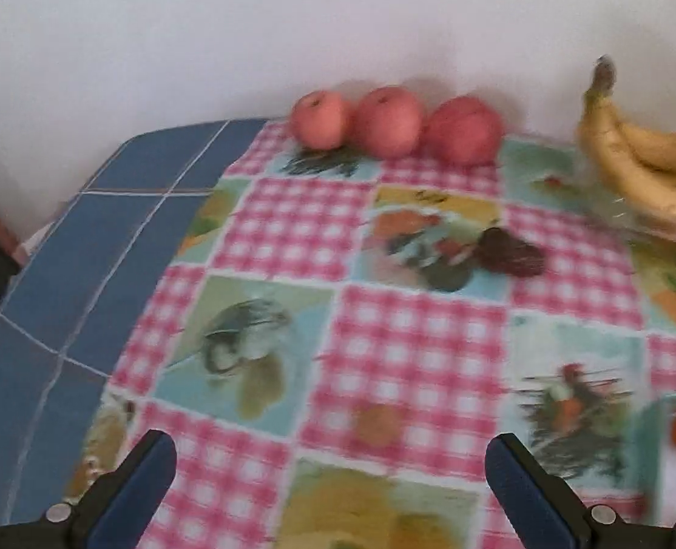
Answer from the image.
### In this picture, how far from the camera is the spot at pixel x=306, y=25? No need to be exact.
about 37 cm

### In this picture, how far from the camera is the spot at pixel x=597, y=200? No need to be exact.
about 26 cm

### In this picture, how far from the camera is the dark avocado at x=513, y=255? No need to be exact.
about 24 cm

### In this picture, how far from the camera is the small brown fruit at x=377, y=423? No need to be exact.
about 22 cm

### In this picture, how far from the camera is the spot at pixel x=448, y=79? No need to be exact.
about 38 cm

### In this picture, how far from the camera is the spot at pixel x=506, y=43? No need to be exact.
about 32 cm

